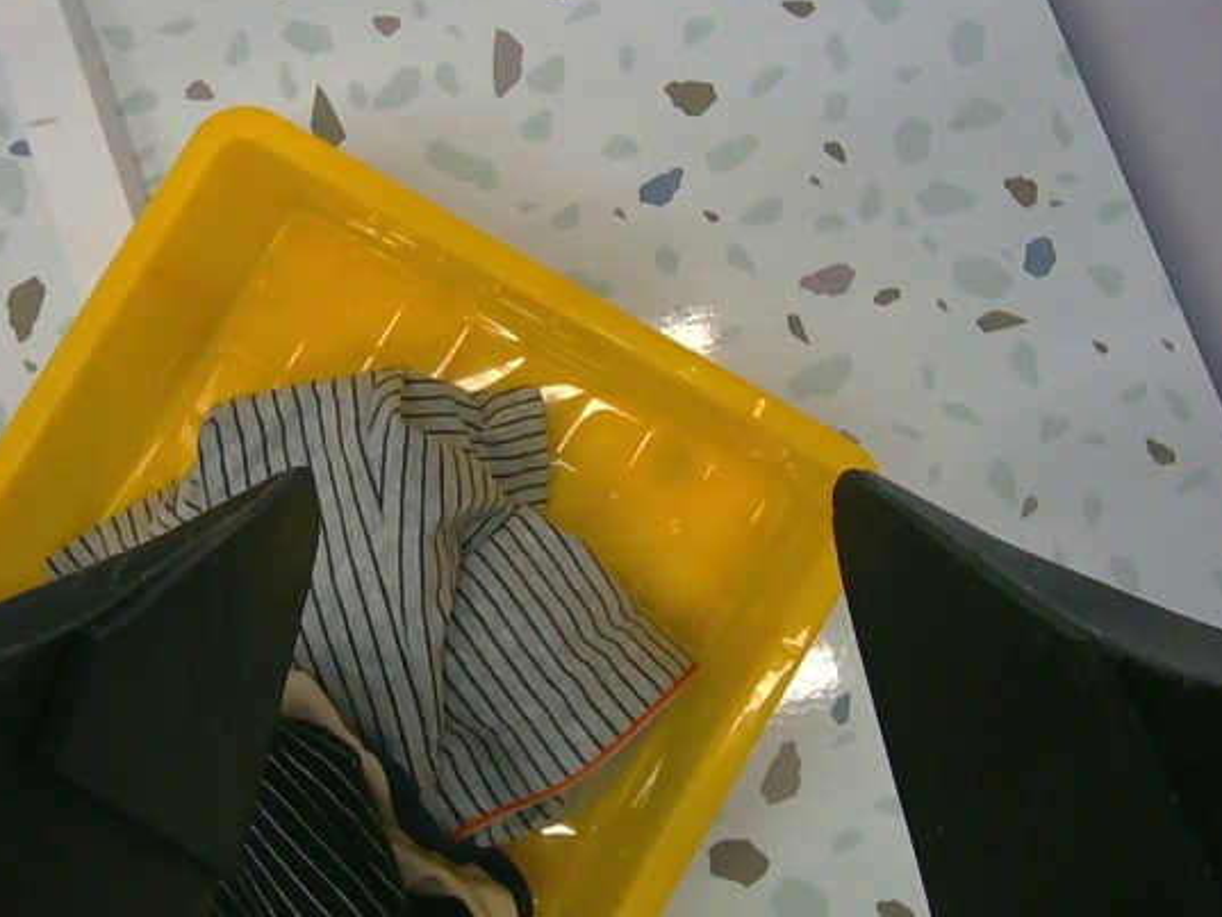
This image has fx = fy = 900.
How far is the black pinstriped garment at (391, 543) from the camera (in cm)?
28.5
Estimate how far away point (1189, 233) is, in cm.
32.8
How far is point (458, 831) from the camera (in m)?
0.278
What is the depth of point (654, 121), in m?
0.347
